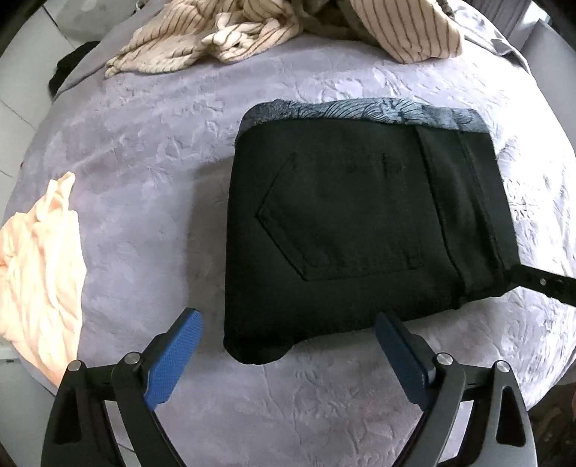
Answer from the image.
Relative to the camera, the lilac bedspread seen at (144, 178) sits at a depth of 25.1 centimetres.
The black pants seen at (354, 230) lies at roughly 15.9 centimetres from the camera.
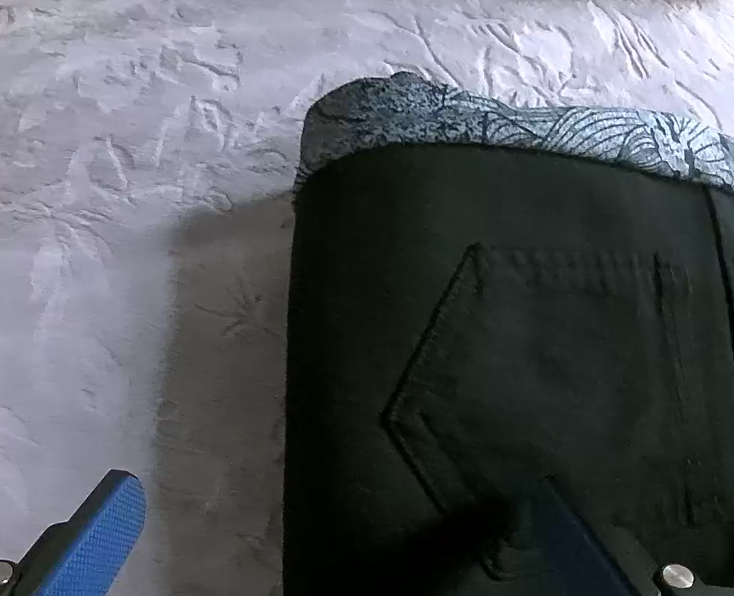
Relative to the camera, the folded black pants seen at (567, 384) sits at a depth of 12.7 centimetres.
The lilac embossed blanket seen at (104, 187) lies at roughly 19.9 centimetres from the camera.
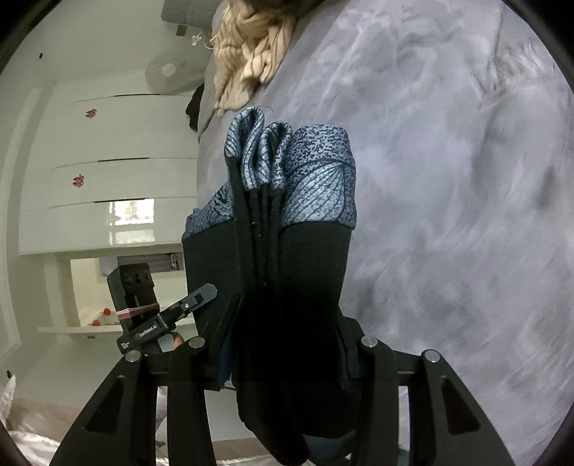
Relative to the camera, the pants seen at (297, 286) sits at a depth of 8.8 centimetres.
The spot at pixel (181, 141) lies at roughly 172.1 centimetres from the camera.
